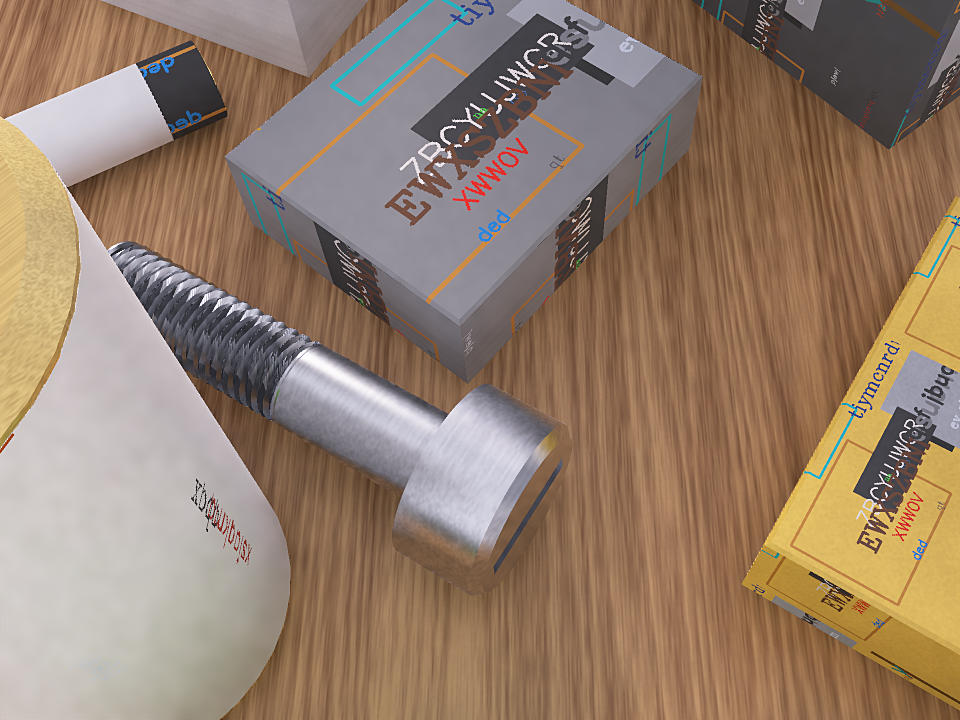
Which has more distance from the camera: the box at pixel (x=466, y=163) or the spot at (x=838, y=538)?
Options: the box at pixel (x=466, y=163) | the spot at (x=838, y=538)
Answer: the box at pixel (x=466, y=163)
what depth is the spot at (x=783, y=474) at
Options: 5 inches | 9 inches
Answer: 9 inches
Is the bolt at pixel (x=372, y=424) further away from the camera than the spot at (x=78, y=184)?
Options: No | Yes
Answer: No
